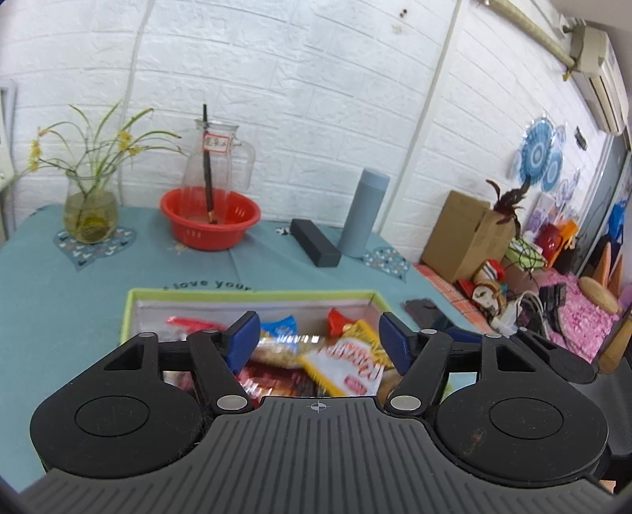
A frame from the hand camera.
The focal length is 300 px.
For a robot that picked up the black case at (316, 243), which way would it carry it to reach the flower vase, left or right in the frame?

left

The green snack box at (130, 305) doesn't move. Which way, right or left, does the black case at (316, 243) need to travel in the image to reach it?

left

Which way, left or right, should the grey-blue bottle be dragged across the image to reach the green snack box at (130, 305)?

left

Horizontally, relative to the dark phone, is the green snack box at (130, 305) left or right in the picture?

left

